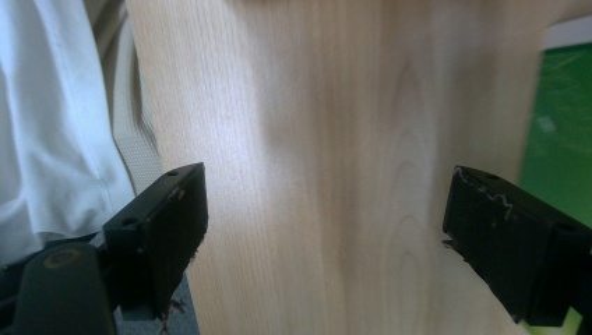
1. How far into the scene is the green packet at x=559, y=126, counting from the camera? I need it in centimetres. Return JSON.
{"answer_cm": 14.5}
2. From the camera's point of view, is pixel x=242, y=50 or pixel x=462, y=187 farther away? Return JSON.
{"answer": "pixel x=242, y=50"}
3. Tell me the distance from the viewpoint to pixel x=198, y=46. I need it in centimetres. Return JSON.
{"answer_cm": 14.3}
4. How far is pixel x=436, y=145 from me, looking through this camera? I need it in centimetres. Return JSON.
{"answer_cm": 15.1}
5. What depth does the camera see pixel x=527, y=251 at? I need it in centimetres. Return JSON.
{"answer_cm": 6.6}
